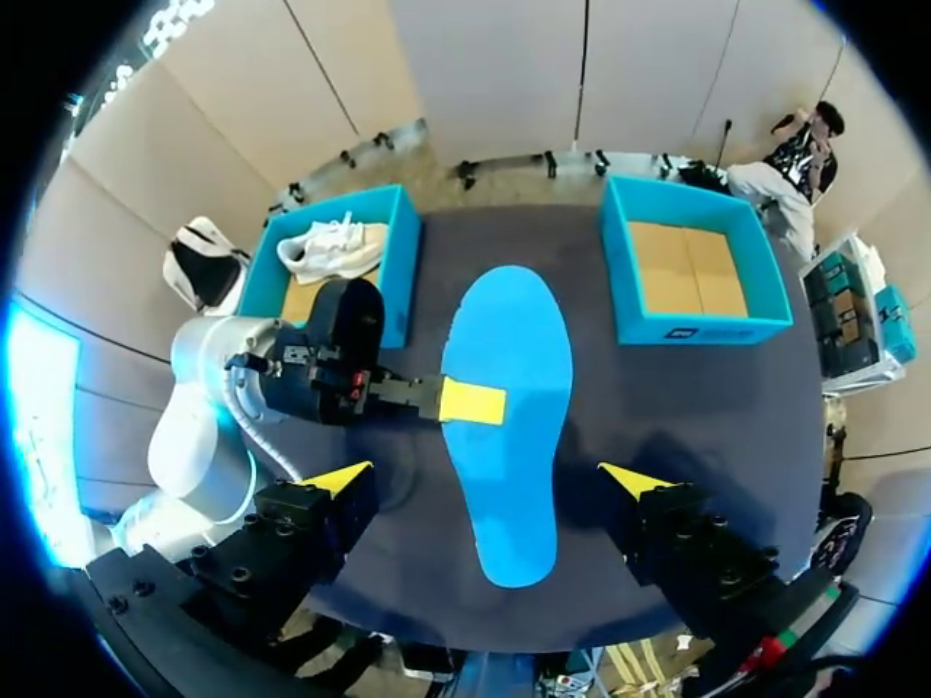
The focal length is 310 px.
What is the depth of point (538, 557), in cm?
20.1
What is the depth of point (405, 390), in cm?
18.2
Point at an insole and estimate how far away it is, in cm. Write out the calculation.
Location: (509, 338)
Opposite edges: (442, 426), (562, 426)
Apparent span = 562 - 442 = 120 px
True span: about 7.6 cm
Depth = focal length * true span / apparent span = 310 * 7.6 / 120 = 19.6 cm
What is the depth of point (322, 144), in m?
1.62
